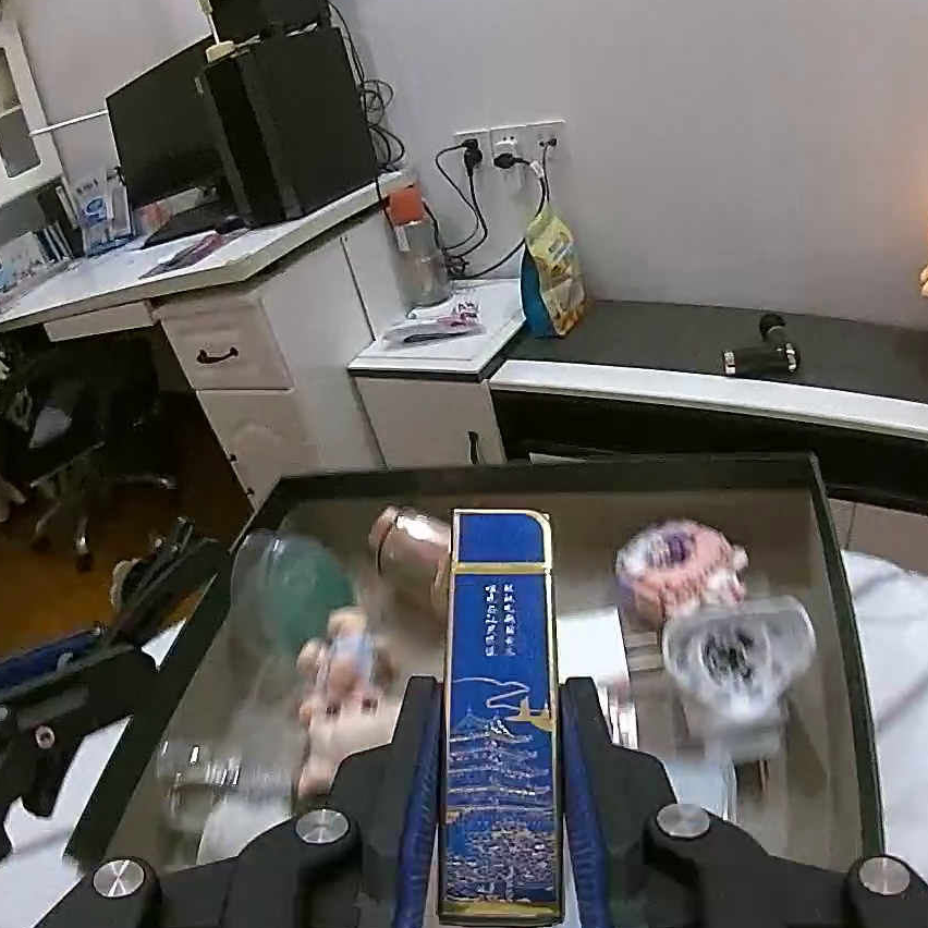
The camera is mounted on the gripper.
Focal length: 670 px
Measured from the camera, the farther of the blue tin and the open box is the open box.
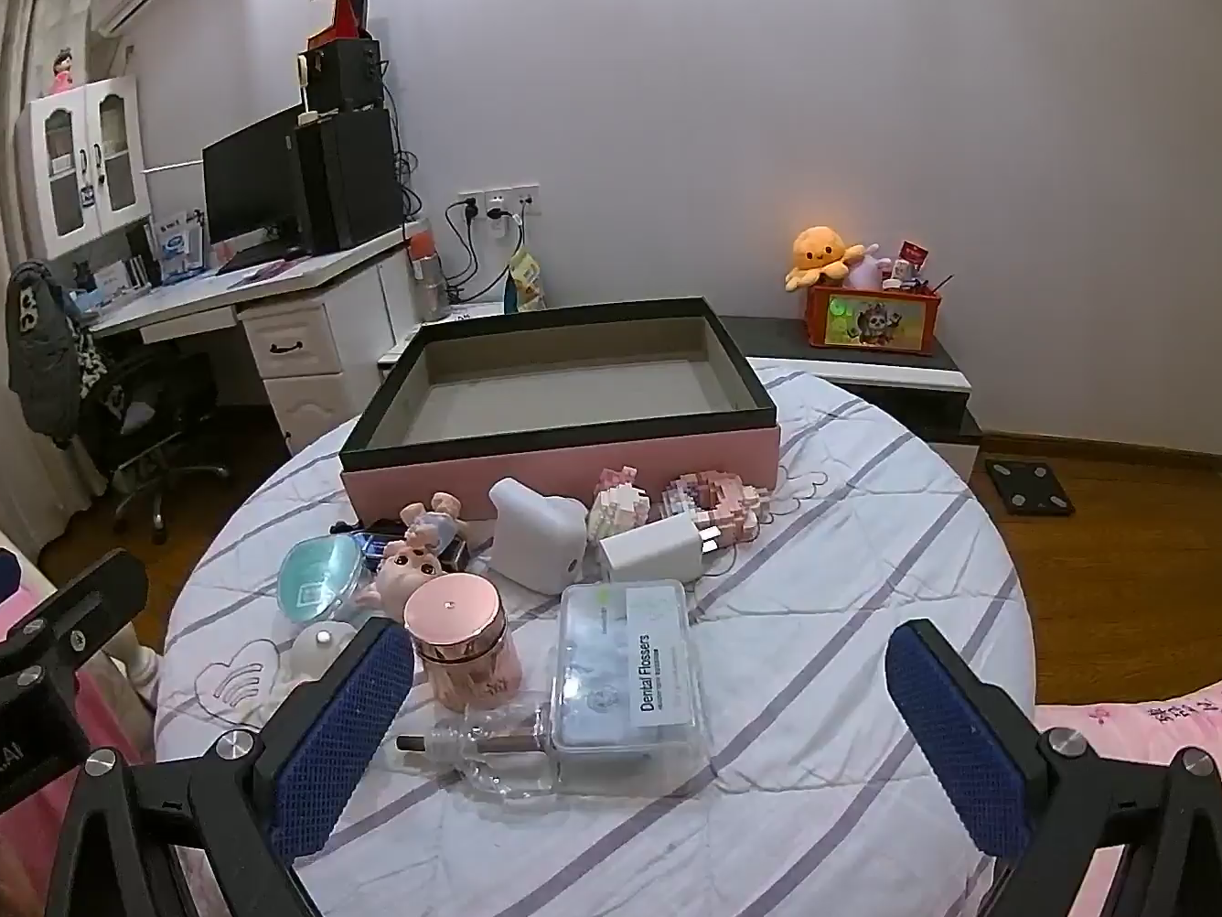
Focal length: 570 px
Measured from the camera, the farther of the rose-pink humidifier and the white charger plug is the white charger plug.
